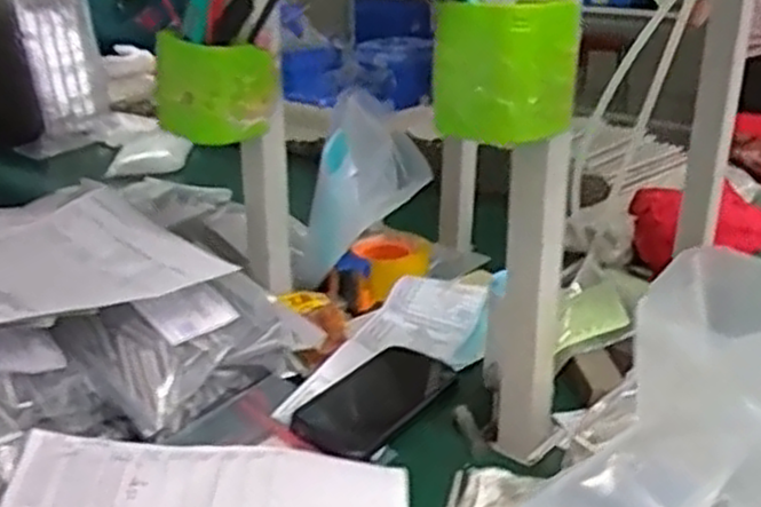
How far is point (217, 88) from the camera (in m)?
0.693
